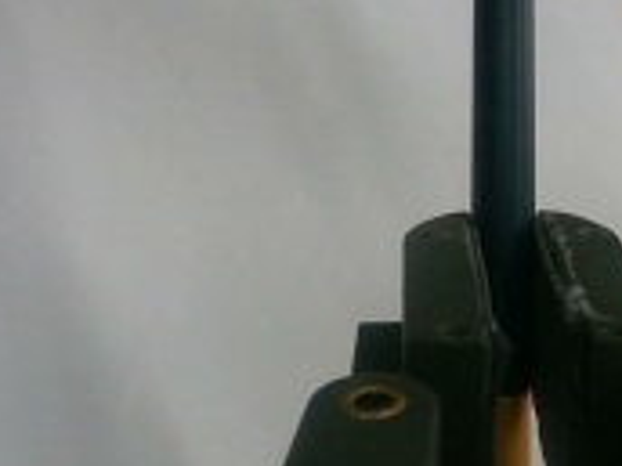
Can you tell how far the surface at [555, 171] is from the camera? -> Its depth is about 28.5 centimetres.
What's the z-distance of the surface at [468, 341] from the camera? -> Depth: 7.7 centimetres.
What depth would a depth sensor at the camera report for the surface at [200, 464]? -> Its depth is about 16.0 centimetres.
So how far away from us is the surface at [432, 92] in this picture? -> Roughly 28.3 centimetres from the viewpoint.
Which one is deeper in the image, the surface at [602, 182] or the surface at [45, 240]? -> The surface at [602, 182].
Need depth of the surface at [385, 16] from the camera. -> Maybe 30.2 centimetres.
